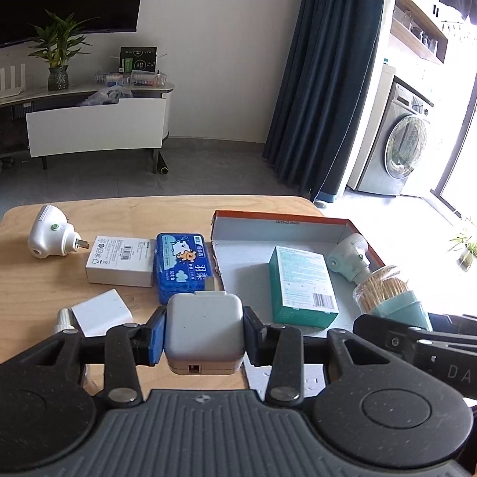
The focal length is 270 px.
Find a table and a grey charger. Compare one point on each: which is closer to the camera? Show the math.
Table: pixel (33, 290), depth ≈ 27.2 cm
Grey charger: pixel (204, 328), depth ≈ 12.3 cm
Comparison: 12.3 < 27.2
Answer: grey charger
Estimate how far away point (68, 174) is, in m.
1.240
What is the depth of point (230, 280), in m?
0.331
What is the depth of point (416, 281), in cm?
104.0
